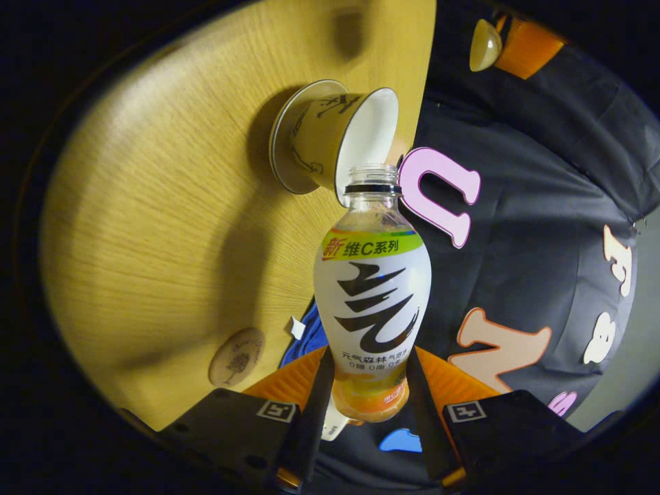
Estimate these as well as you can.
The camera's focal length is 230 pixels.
Which is farther out, pixel (317,389) or pixel (537,154)?
A. pixel (317,389)
B. pixel (537,154)
B
Which one is closer up, pixel (392,265) or pixel (552,265)?
A. pixel (392,265)
B. pixel (552,265)
A
how far is it pixel (265,384) to pixel (392,265)
A. 9.2 cm
B. 18.2 cm
A
Guess how far pixel (518,193) is from the lens.
A. 45.4 cm
B. 25.7 cm
C. 141.2 cm
D. 80.0 cm
A
Estimate how far from the lens pixel (265,384) is.
A. 4.5 cm
B. 8.5 cm
B
how far away is pixel (244,111) from the camera in this shot
A. 16.4 cm
B. 8.4 cm
C. 32.1 cm
B
What's the as-the-crow-flies distance from pixel (244,111) to pixel (552,265)?
A. 154.6 cm
B. 79.3 cm
C. 40.7 cm
B
What's the distance between pixel (537,154) and pixel (518,193)?
A. 5.7 cm
B. 22.0 cm
C. 11.2 cm
B
